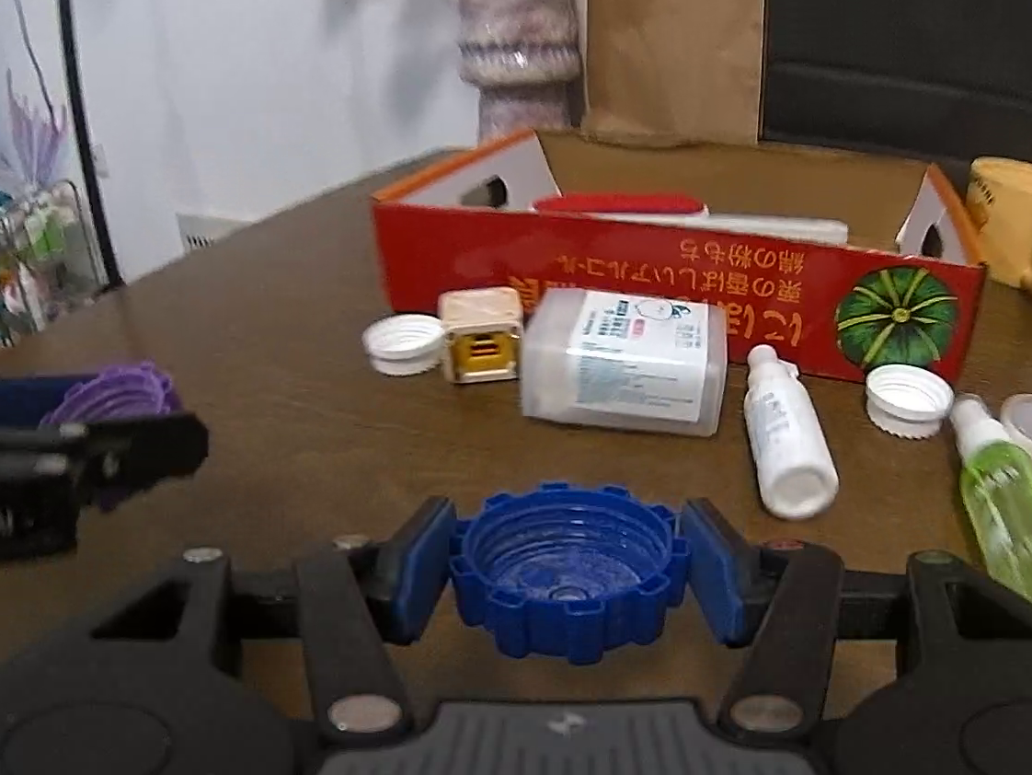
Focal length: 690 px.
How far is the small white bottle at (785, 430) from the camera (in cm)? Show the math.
True size ≈ 2.8 cm
Endpoints: (749, 441), (819, 421)
Apparent size = sqrt((819 - 749)^2 + (441 - 421)^2) = 73 px
Distance = focal length * true size / apparent size = 690 * 2.8 / 73 = 26.5 cm
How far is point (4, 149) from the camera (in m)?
1.70
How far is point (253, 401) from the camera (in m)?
0.33
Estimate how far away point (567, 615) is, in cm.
10.7
